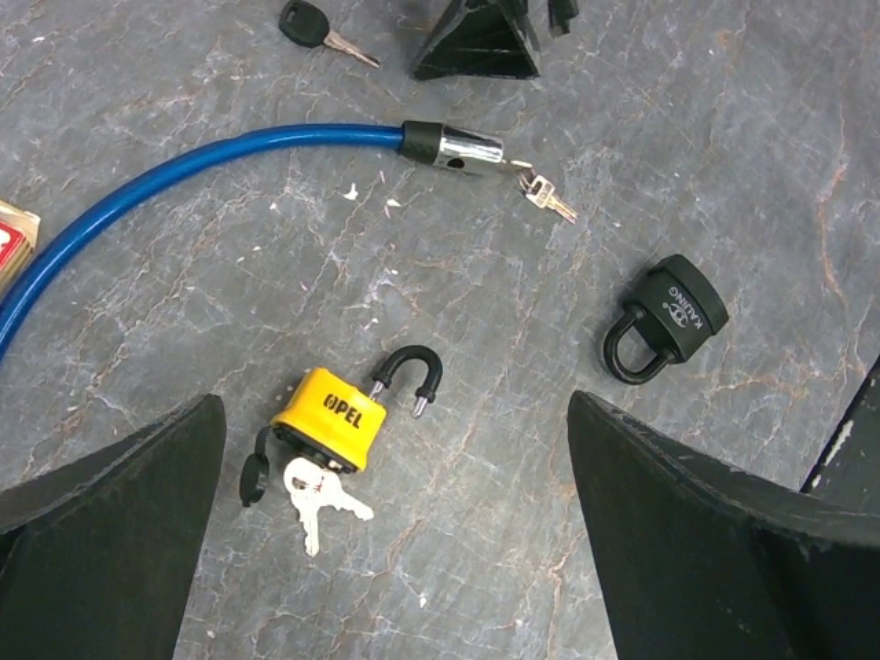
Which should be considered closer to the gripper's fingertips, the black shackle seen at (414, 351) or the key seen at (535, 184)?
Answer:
black shackle
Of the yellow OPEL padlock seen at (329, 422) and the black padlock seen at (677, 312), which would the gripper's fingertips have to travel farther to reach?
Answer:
black padlock
